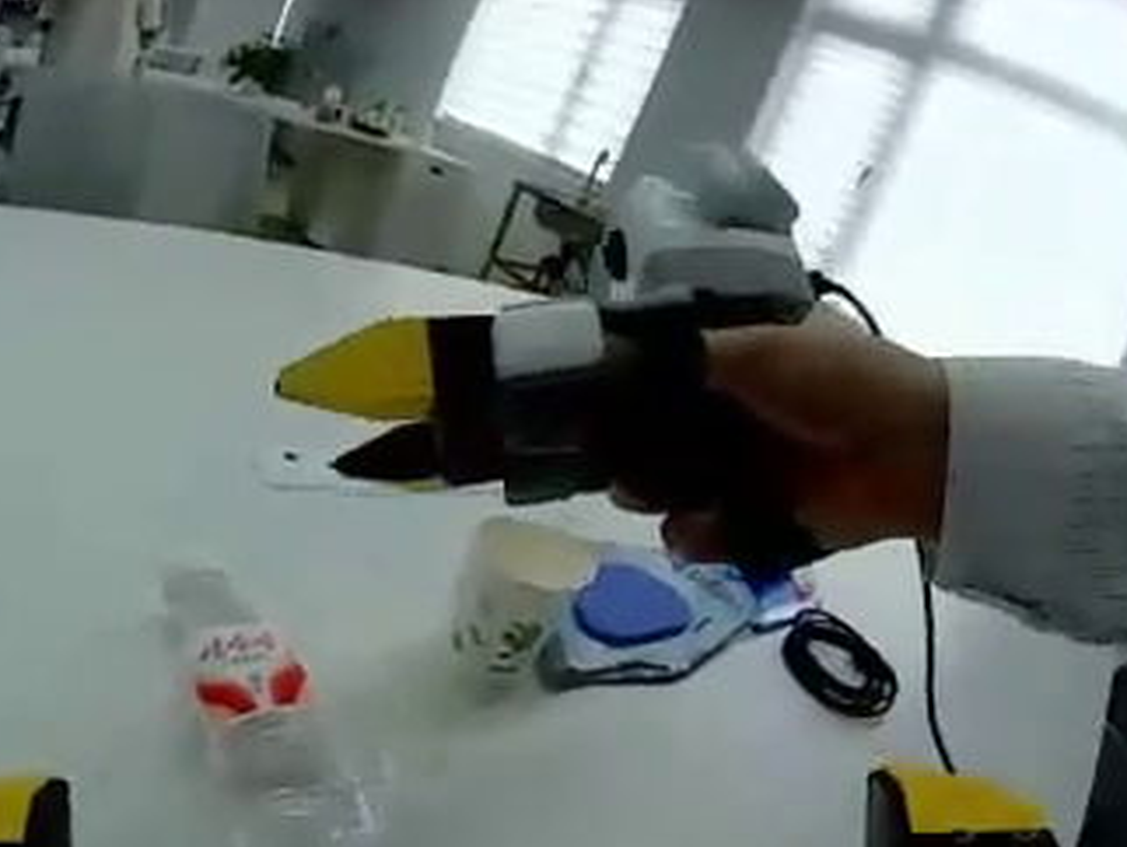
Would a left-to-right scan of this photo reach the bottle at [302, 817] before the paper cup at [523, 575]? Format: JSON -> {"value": "yes"}
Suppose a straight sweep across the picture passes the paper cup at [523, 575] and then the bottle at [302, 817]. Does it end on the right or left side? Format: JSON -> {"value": "left"}
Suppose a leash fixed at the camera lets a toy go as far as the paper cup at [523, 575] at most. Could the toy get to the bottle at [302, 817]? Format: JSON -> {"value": "yes"}
